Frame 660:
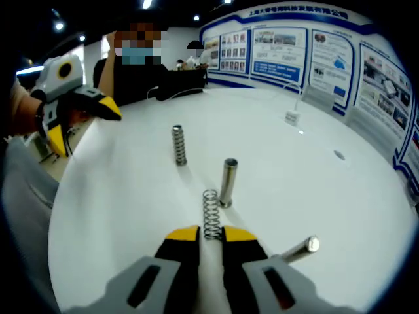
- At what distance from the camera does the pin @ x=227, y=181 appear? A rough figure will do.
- 12 cm
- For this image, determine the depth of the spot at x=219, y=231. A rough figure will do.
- 12 cm
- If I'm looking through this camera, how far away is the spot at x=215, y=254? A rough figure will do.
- 10 cm
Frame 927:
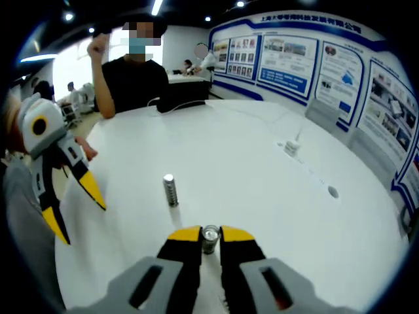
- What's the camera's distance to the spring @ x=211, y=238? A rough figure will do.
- 11 cm
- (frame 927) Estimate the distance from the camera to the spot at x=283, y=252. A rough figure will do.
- 14 cm
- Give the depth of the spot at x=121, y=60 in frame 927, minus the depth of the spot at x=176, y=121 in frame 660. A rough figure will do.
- 7 cm
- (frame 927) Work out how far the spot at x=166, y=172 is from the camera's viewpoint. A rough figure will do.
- 25 cm
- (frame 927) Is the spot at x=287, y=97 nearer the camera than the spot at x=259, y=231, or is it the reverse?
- The spot at x=259, y=231
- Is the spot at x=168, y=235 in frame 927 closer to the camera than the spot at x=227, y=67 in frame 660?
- Yes
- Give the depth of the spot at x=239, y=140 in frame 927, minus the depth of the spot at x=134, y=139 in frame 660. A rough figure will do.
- 12 cm
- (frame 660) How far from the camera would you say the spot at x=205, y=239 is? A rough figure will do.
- 11 cm
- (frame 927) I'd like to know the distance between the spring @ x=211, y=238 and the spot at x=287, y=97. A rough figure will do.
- 243 cm
